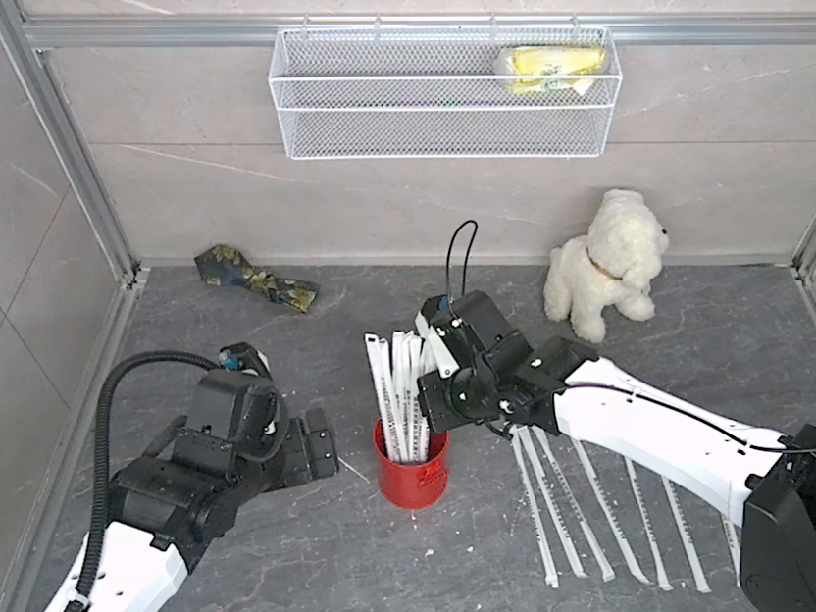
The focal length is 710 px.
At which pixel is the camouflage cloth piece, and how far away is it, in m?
(225, 264), 1.179 m
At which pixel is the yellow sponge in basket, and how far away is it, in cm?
(534, 73), 86.7 cm
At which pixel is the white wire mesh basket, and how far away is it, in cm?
(493, 84), 91.8 cm
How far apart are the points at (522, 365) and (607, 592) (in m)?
0.391
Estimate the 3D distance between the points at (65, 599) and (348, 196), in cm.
81.0
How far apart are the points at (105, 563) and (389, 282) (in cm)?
77.4
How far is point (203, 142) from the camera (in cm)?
108.2
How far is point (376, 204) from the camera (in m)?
1.176
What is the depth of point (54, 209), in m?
1.069
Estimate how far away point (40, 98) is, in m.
0.987
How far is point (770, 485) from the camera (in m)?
0.493
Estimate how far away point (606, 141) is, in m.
0.942
